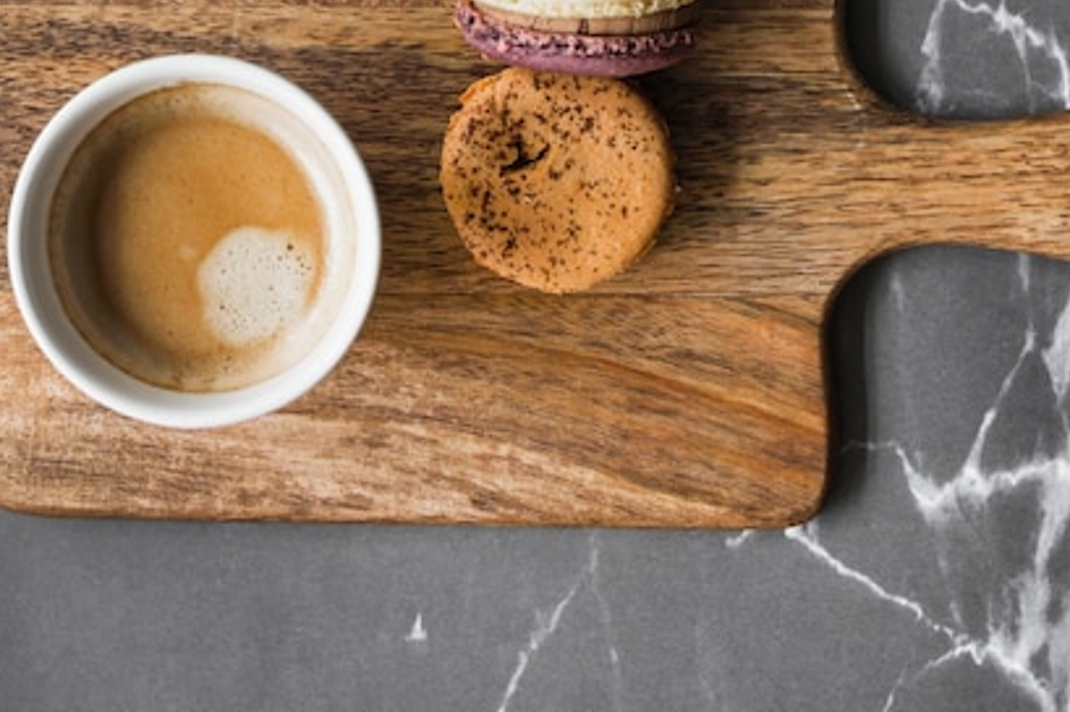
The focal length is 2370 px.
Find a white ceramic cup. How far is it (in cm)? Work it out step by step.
Pixel: (328, 189)
Edges: (9, 265), (378, 223)
Span in the image = sqrt((378 - 9)^2 + (265 - 223)^2) = 371 px
Actual span ≈ 6.7 cm
Depth = focal length * actual span / span in the image = 2370 * 6.7 / 371 = 42.8 cm
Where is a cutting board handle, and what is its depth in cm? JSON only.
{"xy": [1068, 184], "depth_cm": 45.9}
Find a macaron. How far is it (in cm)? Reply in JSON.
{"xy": [584, 3], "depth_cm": 42.9}
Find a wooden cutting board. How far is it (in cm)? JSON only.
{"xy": [396, 77], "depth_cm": 45.8}
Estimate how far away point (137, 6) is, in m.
0.46
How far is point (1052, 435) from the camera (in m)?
0.47
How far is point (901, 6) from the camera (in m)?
0.47
